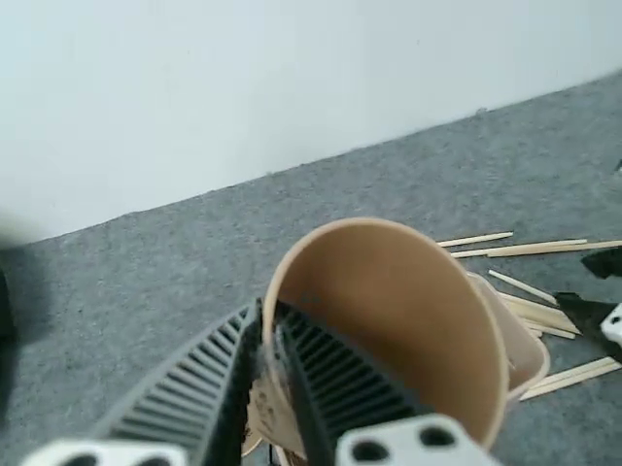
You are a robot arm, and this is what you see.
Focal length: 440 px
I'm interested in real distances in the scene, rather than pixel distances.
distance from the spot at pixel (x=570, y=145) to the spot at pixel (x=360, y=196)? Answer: 0.284 m.
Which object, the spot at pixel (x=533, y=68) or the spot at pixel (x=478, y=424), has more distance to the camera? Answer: The spot at pixel (x=533, y=68).
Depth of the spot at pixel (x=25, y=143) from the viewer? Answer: 0.469 m.
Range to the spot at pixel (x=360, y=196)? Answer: 0.554 m.
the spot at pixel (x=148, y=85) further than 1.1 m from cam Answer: No.
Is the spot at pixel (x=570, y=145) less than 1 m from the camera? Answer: Yes.
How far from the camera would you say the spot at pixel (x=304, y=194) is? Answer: 0.566 m.
